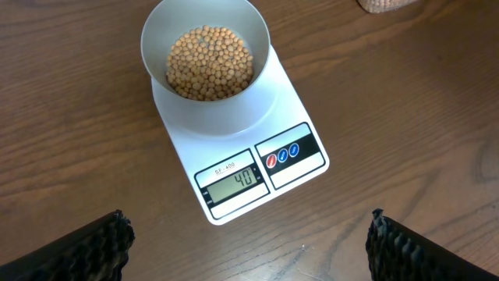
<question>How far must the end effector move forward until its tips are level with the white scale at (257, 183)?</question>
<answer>16.1 centimetres or so.</answer>
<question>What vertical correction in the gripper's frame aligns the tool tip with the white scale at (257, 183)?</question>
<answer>Shift 9.4 centimetres down.</answer>
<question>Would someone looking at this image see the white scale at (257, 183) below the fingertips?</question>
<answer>No.</answer>
